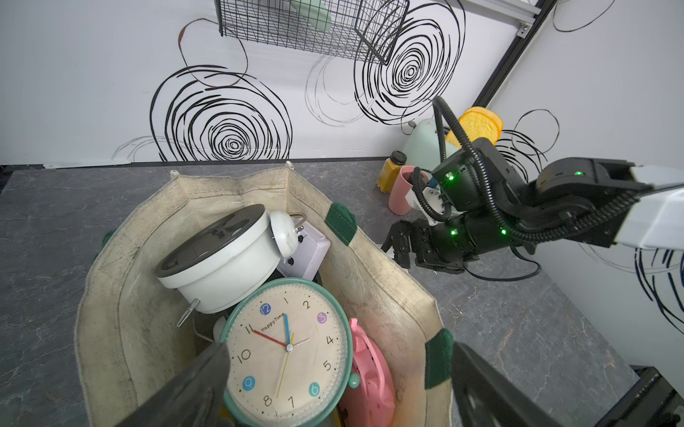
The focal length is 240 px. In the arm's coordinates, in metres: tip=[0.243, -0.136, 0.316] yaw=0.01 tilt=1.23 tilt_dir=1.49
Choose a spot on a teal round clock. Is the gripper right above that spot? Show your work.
Teal round clock: pixel (286, 335)
Spot straight below the gripper: (293, 406)
Offset right in the image ~ -0.014 m
Offset up in the image ~ 0.050 m
Image right, in the arm's axes = (cos(yaw), sin(yaw)) = (cos(0.01), sin(0.01)) = (1.000, 0.010)
Image up, in the arm's axes = (-sin(yaw), cos(yaw)) = (-0.010, 1.000)
Move = offset right * image right + offset up * image up = -0.014 * (1.000, 0.010) + 0.050 * (-0.010, 1.000) = (-0.015, 0.050) m
Target = tip + move = (0.243, -0.136) + (-0.015, 0.050) = (0.228, -0.086) m
Distance to move = sqrt((-0.015)**2 + 0.050**2) = 0.052 m
Lined up (within 0.02 m)? 0.052 >= 0.02, so no
